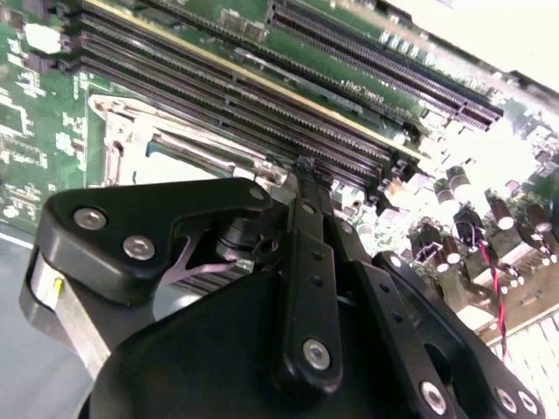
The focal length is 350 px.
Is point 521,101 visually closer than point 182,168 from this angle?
Yes

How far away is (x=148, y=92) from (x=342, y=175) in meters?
0.09

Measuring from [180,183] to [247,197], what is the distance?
0.02m

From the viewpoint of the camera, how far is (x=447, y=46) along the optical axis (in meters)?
0.12

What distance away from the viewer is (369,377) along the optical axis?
0.234 feet

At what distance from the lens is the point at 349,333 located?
8.1 centimetres

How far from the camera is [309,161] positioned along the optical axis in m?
0.15

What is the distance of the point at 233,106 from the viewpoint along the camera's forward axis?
0.14 meters

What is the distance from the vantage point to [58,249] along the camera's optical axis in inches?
2.68

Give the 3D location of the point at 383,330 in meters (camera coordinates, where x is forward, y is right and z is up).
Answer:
(0.076, 0.023, -0.027)

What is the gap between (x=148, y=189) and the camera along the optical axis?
90mm

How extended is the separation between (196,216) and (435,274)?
151 mm

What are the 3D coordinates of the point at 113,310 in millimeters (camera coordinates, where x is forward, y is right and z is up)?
(69, -33, -21)

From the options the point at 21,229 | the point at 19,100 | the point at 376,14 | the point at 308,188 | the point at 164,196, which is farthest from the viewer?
the point at 21,229

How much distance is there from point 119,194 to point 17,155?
0.469 ft

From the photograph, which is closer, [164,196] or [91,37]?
[164,196]

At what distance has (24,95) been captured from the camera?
0.16 metres

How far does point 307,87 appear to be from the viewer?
0.439 feet

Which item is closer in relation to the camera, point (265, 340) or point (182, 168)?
point (265, 340)

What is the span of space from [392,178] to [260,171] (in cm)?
5.8

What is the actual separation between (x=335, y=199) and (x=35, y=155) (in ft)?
0.52

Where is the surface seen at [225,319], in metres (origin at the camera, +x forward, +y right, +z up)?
(0.070, -0.010, -0.022)

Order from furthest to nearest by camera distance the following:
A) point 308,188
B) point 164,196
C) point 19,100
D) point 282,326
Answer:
point 19,100, point 308,188, point 164,196, point 282,326
